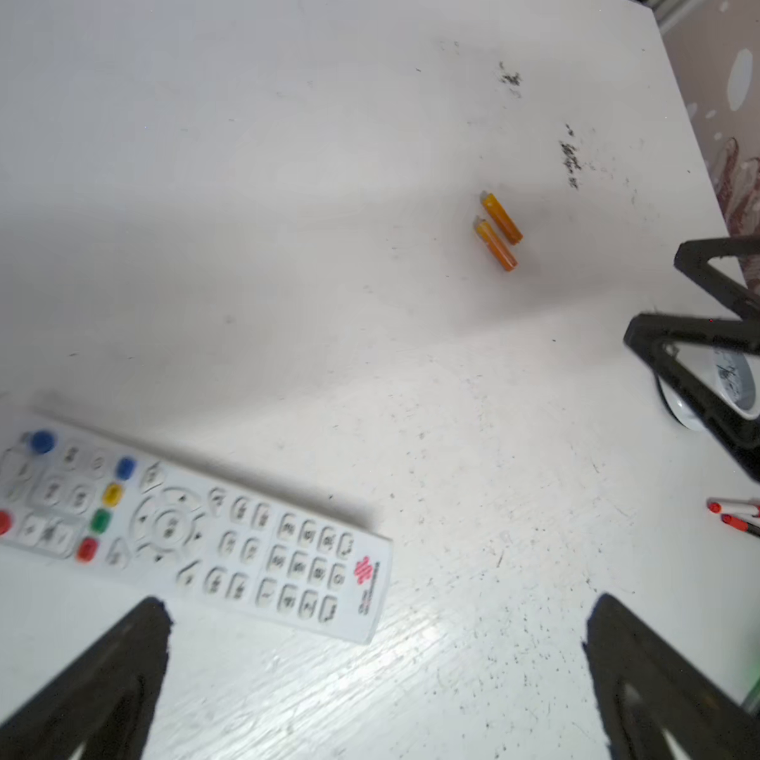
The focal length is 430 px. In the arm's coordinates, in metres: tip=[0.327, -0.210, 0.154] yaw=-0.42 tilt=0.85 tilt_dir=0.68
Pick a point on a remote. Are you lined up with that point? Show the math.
Remote: at (80, 500)
Where the gripper would land if lowered vertically: (250, 557)
Error right in the image ~ -0.070 m
Error up in the image ~ 0.024 m
Image right, in the arm's axes = (cos(yaw), sin(yaw)) = (cos(-0.42), sin(-0.42)) = (0.913, -0.408)
Image up, in the arm's axes = (-sin(yaw), cos(yaw)) = (0.408, 0.913)
Move = error right * image right + error up * image up = -0.070 * (0.913, -0.408) + 0.024 * (0.408, 0.913) = (-0.054, 0.050) m
New position = tip + move = (0.327, -0.210) + (-0.054, 0.050) = (0.273, -0.160) m
Distance to move = sqrt((-0.054)**2 + 0.050**2) = 0.074 m
Lined up (within 0.02 m)? 0.074 >= 0.02, so no
